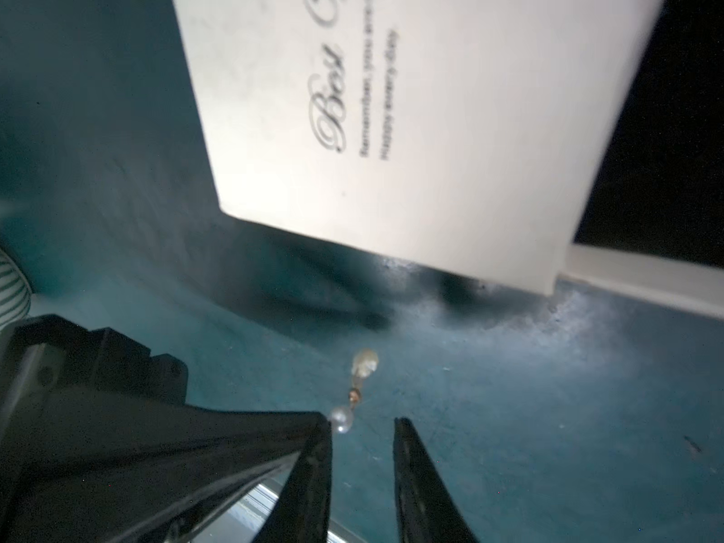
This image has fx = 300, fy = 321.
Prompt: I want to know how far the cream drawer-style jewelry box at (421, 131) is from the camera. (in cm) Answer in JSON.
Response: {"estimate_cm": 5.3}

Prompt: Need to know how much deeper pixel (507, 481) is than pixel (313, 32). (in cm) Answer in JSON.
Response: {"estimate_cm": 8.6}

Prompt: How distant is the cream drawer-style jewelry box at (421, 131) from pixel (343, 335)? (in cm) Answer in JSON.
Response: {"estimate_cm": 10.2}

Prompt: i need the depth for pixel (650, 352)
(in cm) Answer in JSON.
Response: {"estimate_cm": 9.0}

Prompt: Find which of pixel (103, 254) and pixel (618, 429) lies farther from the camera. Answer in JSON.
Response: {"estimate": "pixel (103, 254)"}

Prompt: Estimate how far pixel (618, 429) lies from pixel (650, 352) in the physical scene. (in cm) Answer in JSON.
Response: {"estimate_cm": 3.1}

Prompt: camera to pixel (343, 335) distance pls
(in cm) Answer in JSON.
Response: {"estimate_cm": 14.0}

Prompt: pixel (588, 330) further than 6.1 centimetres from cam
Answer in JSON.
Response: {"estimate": true}

